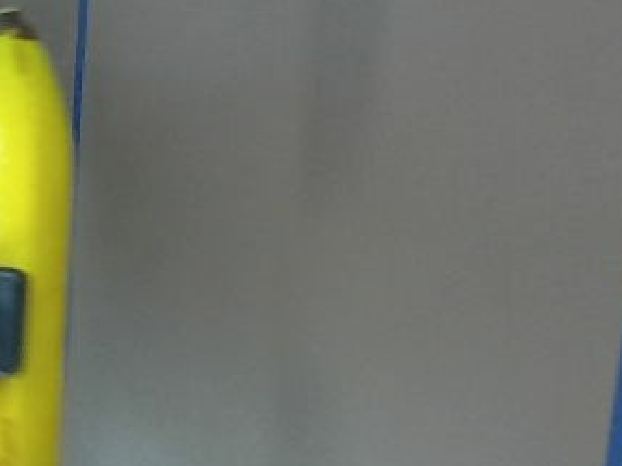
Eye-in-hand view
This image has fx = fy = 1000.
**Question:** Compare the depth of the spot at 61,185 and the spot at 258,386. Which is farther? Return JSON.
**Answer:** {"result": "spot at 258,386"}

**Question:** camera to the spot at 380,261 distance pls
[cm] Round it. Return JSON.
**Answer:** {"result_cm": 54}

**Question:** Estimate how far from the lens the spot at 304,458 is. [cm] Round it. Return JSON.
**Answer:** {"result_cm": 58}

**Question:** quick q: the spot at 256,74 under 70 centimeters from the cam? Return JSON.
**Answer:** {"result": true}

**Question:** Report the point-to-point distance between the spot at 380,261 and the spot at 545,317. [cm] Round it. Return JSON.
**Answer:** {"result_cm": 9}

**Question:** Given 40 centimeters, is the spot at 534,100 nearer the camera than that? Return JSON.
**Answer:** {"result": false}

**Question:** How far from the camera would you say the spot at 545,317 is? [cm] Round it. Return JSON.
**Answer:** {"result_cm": 48}

